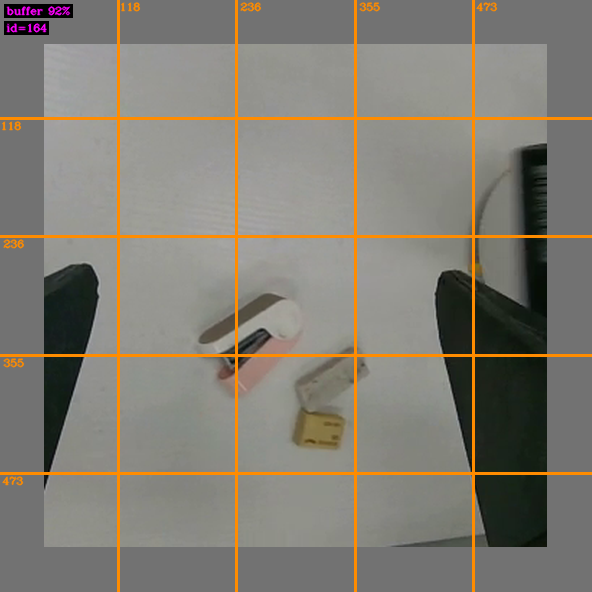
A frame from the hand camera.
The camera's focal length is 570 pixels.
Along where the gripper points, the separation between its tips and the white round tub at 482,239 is 188 mm.
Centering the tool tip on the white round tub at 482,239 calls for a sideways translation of 163 mm right.
